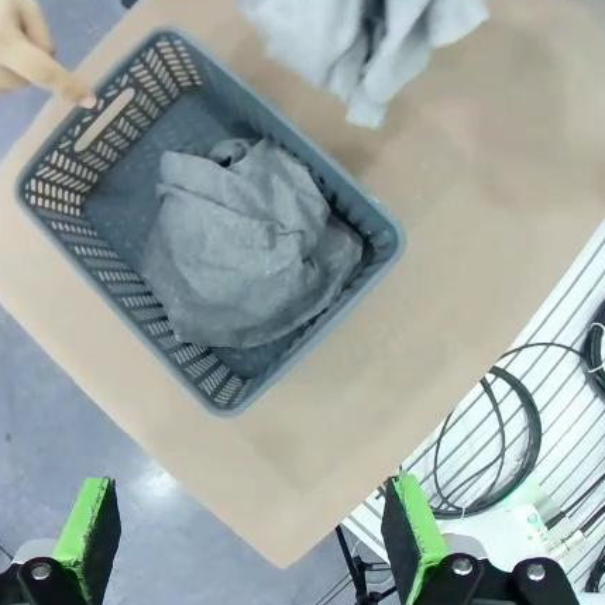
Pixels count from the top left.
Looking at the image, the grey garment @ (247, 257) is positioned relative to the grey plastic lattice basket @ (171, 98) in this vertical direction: down.
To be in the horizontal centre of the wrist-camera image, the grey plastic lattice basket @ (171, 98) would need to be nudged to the right.
